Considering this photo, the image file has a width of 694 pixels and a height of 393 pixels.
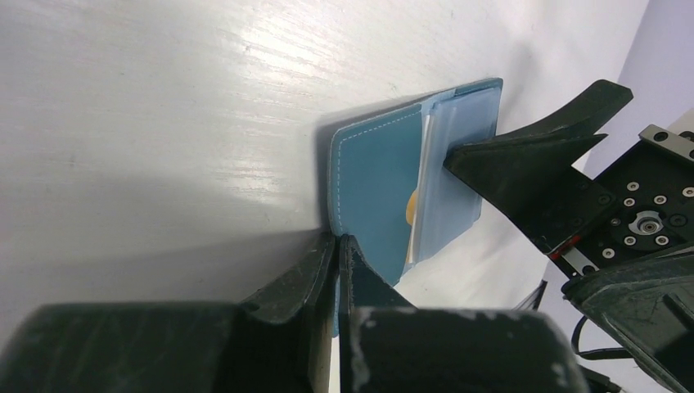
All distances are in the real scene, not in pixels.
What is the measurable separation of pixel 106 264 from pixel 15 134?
35mm

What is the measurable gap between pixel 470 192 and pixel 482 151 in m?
0.06

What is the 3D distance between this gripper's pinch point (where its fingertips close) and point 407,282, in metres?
0.09

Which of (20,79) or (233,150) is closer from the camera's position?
(20,79)

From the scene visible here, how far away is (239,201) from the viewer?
0.11 meters

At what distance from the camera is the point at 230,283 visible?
4.73 inches

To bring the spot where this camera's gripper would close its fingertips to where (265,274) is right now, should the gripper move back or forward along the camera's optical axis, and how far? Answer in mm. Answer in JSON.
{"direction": "back", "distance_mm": 18}

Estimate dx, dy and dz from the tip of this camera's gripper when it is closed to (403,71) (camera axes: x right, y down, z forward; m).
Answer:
(0.027, -0.073, 0.005)

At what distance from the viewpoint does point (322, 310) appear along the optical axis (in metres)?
0.08

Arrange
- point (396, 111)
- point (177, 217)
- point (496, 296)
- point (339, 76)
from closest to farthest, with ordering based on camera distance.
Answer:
point (177, 217) < point (339, 76) < point (396, 111) < point (496, 296)

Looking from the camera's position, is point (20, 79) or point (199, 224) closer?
point (20, 79)

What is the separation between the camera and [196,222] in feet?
0.34

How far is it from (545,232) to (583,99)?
0.280ft

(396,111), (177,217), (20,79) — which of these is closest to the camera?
(20,79)

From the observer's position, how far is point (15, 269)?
0.07 m

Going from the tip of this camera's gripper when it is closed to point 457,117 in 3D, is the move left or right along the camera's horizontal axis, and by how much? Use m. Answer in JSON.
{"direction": "right", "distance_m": 0.062}

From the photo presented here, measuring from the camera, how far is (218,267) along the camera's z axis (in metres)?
0.11

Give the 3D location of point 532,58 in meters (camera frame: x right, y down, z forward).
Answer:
(0.137, -0.108, 0.267)

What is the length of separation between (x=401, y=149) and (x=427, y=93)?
0.117 ft

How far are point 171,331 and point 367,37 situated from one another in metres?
0.12

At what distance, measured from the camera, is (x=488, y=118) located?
8.73 inches

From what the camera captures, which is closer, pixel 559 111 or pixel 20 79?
pixel 20 79

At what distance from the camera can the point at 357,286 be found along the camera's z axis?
0.291 feet

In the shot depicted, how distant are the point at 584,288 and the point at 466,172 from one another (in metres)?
0.09

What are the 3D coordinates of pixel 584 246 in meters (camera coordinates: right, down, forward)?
(0.136, 0.027, 0.206)

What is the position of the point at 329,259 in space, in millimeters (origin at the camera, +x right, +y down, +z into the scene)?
(-7, 19, 113)

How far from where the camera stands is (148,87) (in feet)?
0.27
